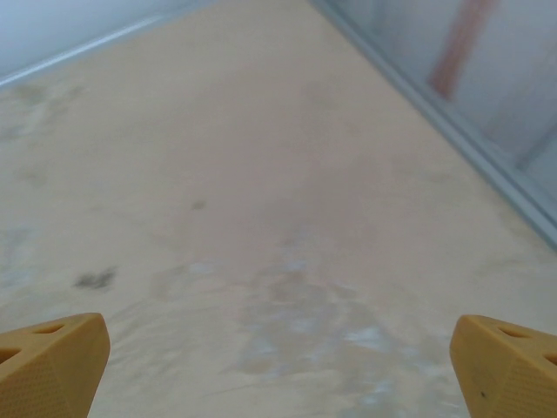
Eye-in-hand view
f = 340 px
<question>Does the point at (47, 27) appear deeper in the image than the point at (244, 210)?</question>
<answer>yes</answer>
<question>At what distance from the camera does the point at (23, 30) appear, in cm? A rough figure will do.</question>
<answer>41 cm</answer>
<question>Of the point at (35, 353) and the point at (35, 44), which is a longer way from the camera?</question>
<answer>the point at (35, 44)</answer>
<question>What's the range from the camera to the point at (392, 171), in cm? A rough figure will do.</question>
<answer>29 cm</answer>
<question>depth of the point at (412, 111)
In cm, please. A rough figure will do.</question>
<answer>32 cm</answer>
